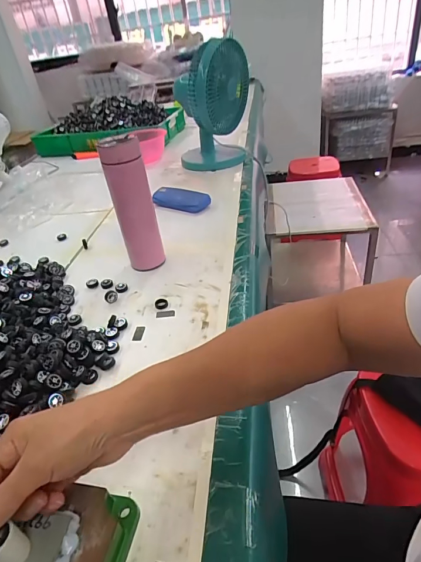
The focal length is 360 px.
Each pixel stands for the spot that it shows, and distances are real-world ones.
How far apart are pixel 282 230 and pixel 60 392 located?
105.8 centimetres

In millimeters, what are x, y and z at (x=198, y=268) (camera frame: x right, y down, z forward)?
(-21, -21, 626)

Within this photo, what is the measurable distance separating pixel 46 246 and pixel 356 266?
4.876ft

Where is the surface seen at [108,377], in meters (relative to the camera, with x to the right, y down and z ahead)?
(-0.128, 0.122, 0.457)

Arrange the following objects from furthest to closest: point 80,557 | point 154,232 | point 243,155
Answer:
point 243,155
point 154,232
point 80,557

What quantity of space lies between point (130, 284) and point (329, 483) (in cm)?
87.3

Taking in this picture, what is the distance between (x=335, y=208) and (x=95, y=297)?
43.89 inches

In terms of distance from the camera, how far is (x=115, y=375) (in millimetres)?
461

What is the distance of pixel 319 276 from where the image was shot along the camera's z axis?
1.658 metres

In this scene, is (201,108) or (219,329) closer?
(219,329)

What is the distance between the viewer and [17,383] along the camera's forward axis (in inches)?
15.92

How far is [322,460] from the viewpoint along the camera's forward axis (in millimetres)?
1064

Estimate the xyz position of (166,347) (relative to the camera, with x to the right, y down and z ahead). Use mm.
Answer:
(-59, 89, 484)

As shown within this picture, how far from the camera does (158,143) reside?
3.876 ft

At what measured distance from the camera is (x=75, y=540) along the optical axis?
28.0cm

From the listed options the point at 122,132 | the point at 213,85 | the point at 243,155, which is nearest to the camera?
the point at 213,85

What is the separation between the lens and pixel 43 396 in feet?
1.329

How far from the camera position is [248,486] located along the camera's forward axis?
1.083ft

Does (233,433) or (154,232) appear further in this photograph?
(154,232)

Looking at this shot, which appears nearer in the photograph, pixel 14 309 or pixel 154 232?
pixel 14 309

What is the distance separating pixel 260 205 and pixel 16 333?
945mm

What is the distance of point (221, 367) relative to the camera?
30.3 centimetres

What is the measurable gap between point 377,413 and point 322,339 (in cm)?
53.8
